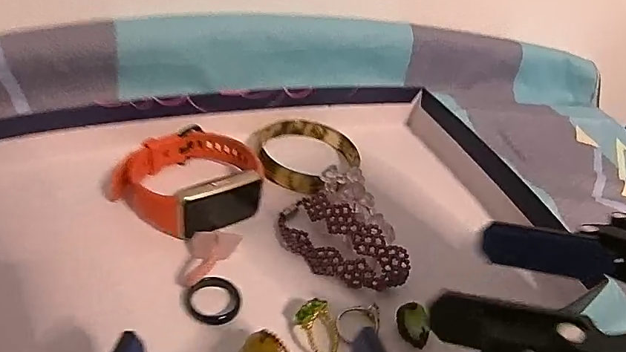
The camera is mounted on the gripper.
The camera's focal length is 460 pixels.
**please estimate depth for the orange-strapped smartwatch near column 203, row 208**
About 20 cm.

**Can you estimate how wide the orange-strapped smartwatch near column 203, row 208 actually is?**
About 7 cm.

